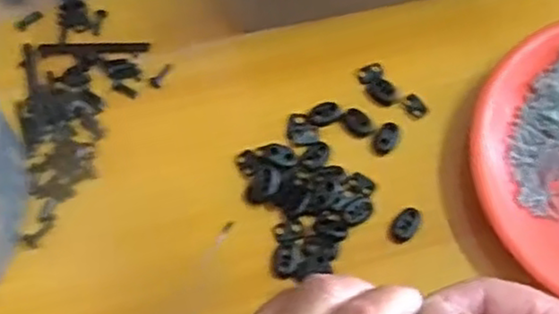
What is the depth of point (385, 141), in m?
0.436
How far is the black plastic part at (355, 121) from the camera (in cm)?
44.5
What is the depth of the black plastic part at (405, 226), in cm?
41.7
